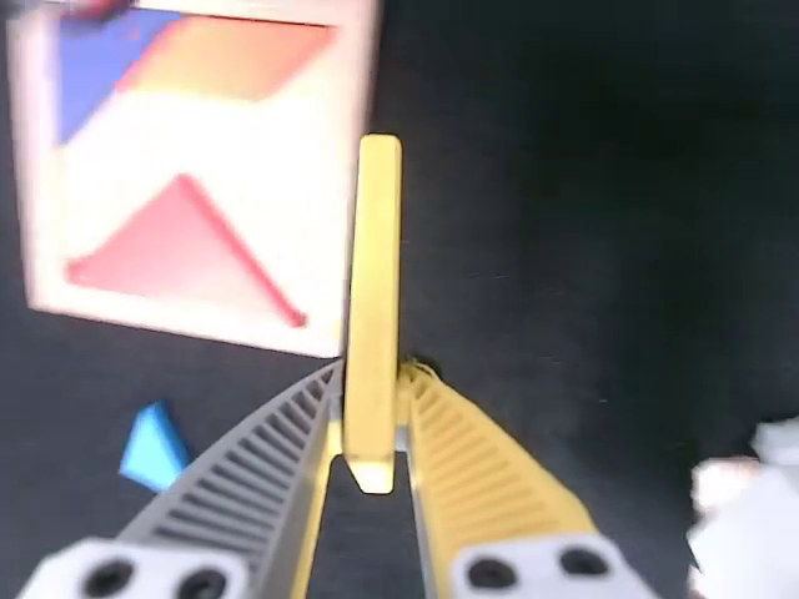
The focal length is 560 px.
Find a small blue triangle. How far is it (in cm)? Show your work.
Location: (156, 456)
Endpoints: (129, 437), (188, 457)
Apparent size = √((188 - 129)² + (457 - 437)²) = 62 px
True size ≈ 2.9 cm
Distance = focal length × true size / apparent size = 560 × 2.9 / 62 = 26.2 cm
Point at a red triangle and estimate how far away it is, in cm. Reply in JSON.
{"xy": [176, 250], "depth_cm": 22.2}
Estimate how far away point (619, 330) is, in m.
0.193
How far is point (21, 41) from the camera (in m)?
0.210
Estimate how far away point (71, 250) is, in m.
0.235
